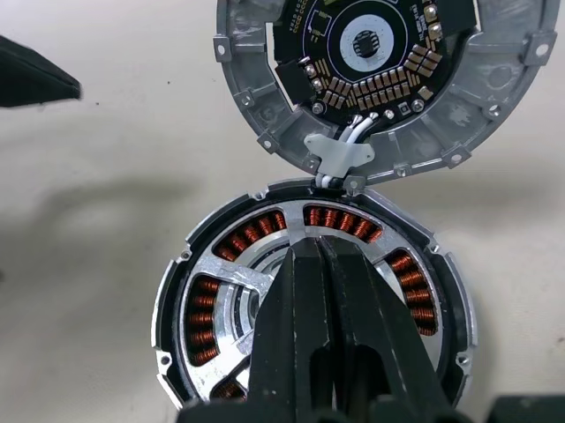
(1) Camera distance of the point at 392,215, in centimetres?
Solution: 10.5 centimetres
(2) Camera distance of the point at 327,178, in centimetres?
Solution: 11.5 centimetres
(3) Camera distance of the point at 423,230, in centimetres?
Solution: 10.2 centimetres
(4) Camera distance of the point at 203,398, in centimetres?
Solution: 8.9 centimetres
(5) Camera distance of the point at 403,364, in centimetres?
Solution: 5.9 centimetres
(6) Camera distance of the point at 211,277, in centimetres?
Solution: 10.5 centimetres
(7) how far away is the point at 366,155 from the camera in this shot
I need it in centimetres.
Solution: 11.4 centimetres
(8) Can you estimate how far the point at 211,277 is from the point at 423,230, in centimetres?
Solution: 6.4 centimetres
